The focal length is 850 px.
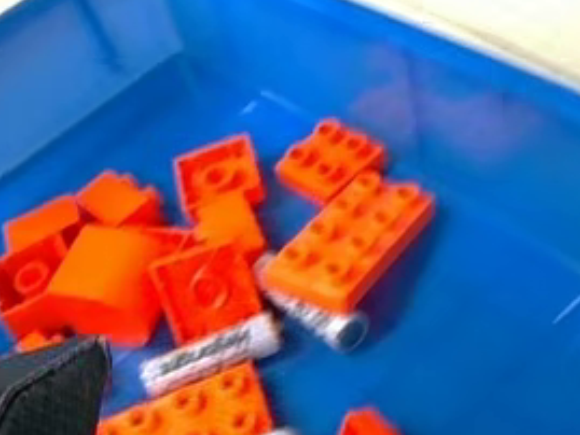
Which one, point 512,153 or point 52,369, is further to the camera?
point 512,153

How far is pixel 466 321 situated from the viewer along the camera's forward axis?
0.262 metres

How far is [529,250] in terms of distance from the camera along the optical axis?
274 millimetres

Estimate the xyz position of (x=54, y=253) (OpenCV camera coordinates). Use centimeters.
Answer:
(-8.8, 1.3, 31.8)

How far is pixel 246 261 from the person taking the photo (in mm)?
295

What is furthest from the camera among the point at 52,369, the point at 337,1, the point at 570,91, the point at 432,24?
the point at 432,24

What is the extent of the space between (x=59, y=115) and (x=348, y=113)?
5.47 inches

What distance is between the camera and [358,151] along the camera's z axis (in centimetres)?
31.5

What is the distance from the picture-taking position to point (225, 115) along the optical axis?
36.6 cm

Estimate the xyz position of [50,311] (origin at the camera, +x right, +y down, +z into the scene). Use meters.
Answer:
(-0.082, 0.032, 0.290)

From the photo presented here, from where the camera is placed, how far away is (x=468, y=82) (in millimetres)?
265

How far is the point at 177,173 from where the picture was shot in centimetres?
33.0

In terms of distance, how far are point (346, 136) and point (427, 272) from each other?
0.071 m

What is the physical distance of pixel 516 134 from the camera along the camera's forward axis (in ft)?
0.855

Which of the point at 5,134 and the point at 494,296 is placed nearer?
the point at 494,296

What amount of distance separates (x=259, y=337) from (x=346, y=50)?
0.106 metres

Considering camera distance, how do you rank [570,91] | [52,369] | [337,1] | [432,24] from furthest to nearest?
[432,24]
[337,1]
[570,91]
[52,369]

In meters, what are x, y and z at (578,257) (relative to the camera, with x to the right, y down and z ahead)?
(0.089, 0.013, 0.264)

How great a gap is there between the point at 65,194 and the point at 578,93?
209 millimetres

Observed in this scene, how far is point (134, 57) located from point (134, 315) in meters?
0.160

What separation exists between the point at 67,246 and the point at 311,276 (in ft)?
0.346

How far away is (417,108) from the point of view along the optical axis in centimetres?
29.1

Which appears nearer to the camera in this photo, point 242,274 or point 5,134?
point 242,274
